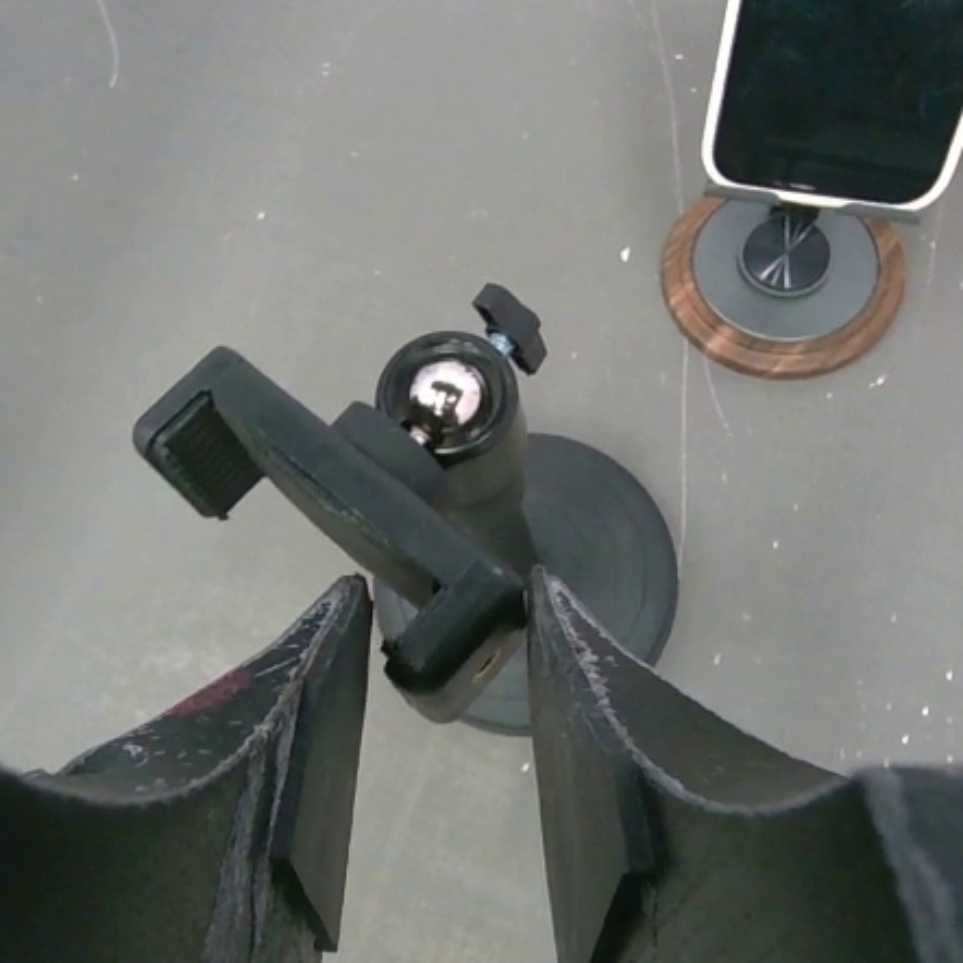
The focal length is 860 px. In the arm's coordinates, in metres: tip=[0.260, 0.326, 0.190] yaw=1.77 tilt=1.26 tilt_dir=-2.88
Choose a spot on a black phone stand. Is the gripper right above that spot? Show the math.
Black phone stand: pixel (428, 439)
Going straight down, the gripper lands at: (449, 593)
Error right in the image ≈ -0.004 m
Error up in the image ≈ 0.027 m
Image right, in the arm's axes = (cos(yaw), sin(yaw)) = (cos(1.77), sin(1.77)) = (-0.198, 0.980)
Image up, in the arm's axes = (-sin(yaw), cos(yaw)) = (-0.980, -0.198)
Move = error right × image right + error up × image up = -0.004 × (-0.198, 0.980) + 0.027 × (-0.980, -0.198) = (-0.026, -0.009) m
New position = tip + move = (0.260, 0.326) + (-0.026, -0.009) = (0.234, 0.317) m
Length of the move = √((-0.026)² + (-0.009)²) = 0.028 m
Lined up (within 0.02 m)? 0.028 ≥ 0.02, so no
